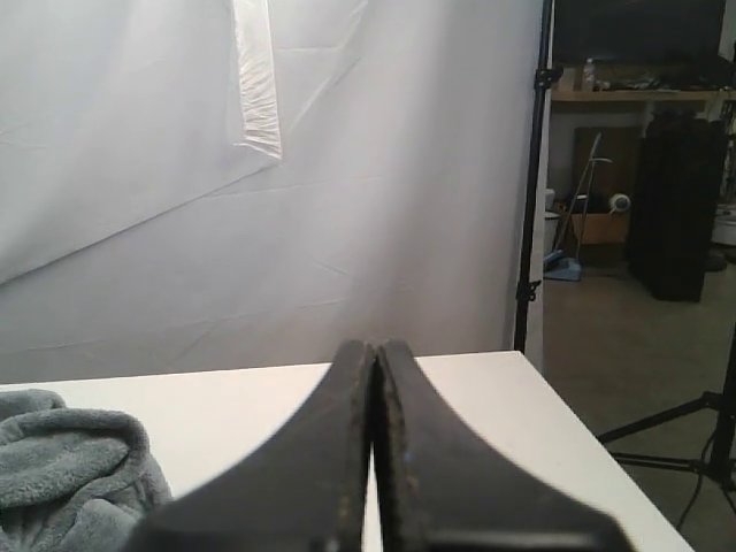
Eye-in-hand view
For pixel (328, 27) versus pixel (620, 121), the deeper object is pixel (620, 121).
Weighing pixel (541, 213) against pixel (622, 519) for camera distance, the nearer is pixel (622, 519).
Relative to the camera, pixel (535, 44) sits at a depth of 108.4 cm.
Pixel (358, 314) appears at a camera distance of 118.3 cm.
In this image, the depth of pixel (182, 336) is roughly 115.5 cm.
